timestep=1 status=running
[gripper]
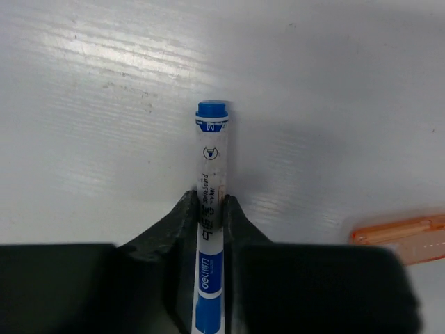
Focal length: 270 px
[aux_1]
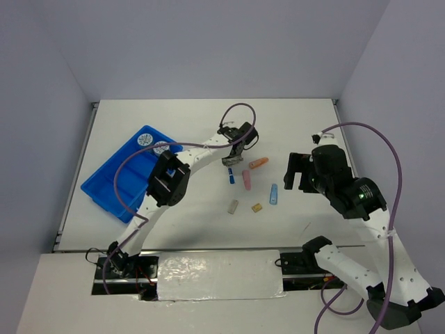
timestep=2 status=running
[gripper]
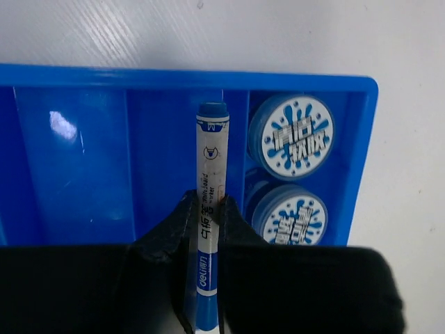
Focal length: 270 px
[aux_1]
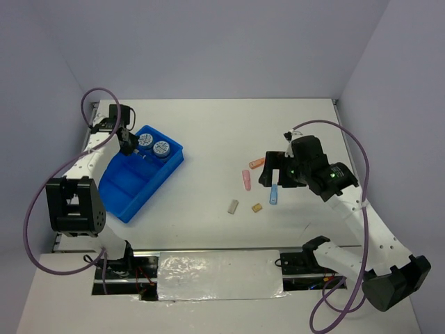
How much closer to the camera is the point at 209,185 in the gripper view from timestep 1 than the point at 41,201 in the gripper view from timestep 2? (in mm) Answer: 96 millimeters.
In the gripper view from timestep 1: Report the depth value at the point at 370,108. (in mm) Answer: About 130 millimeters.
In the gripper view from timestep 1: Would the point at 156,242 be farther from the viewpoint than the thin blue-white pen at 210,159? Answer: No.
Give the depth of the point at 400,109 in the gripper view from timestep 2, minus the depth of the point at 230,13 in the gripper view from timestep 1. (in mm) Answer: 194 millimeters.
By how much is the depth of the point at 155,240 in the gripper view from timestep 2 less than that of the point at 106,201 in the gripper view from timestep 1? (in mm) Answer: 69 millimeters.
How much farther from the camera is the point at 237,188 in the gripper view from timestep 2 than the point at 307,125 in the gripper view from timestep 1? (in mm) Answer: 99 millimeters.
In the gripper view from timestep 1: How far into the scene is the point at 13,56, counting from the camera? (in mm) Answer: About 125 millimeters.
